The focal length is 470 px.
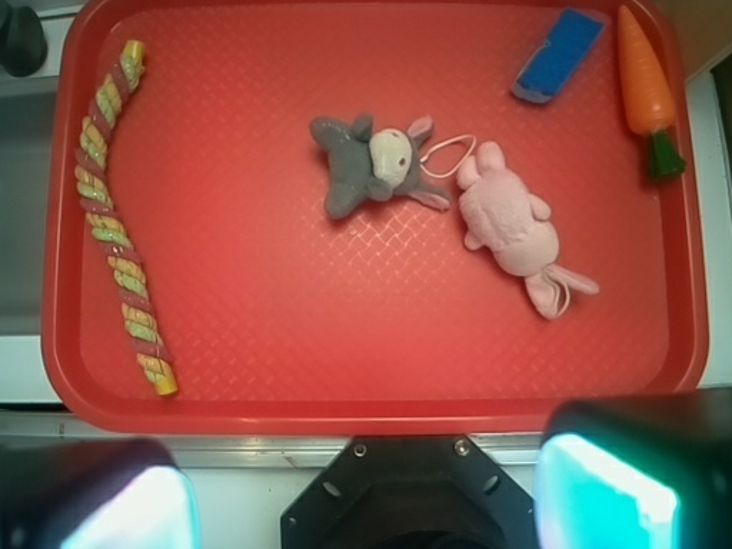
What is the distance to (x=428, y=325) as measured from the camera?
0.297 m

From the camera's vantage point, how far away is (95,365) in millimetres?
292

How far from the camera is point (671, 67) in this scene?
0.302 meters

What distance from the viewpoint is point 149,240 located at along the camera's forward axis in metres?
0.303

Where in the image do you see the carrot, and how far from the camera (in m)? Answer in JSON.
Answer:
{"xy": [645, 85], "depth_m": 0.298}

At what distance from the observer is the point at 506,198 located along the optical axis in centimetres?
27.8

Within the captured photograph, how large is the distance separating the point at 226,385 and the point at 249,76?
0.204m

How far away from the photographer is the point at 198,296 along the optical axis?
0.977ft

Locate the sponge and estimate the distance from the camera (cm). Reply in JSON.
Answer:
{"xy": [559, 53], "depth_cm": 30.8}

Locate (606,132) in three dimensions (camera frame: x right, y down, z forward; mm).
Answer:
(163, -97, 316)

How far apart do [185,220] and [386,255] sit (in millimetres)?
131

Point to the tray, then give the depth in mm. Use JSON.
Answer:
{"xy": [253, 368], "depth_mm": 292}

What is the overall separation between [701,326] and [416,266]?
0.183 m

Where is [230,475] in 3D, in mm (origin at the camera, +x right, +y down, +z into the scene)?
(-85, 126, 288)

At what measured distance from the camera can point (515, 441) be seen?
282mm

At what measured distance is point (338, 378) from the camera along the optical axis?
29.1cm

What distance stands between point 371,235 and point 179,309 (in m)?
0.130
